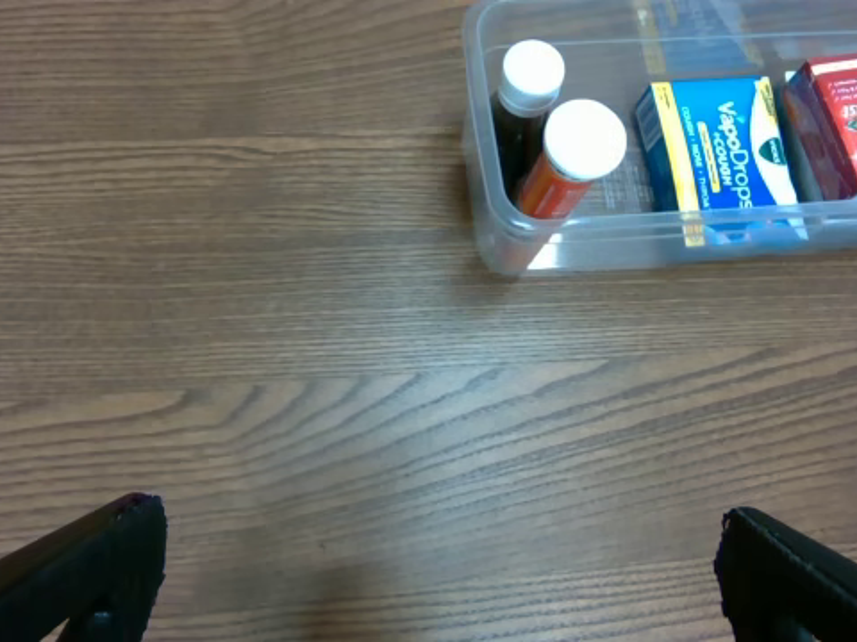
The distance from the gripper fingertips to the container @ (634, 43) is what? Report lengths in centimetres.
approximately 33.0 centimetres
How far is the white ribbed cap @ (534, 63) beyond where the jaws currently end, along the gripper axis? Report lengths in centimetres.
approximately 22.4 centimetres
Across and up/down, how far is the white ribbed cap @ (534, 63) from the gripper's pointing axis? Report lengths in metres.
right by 0.044 metres, up by 0.062 metres
